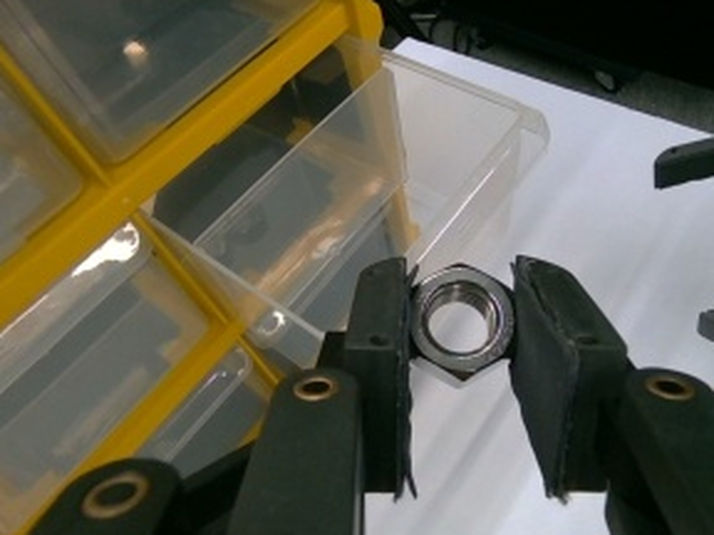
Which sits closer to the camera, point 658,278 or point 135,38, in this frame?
Point 135,38
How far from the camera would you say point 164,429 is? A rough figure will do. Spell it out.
Twenty-five centimetres
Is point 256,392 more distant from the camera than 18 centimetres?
Yes
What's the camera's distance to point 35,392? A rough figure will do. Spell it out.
Twenty-one centimetres
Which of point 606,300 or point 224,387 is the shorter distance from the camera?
Point 224,387
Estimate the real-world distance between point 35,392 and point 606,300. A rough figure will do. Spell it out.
Thirty-two centimetres
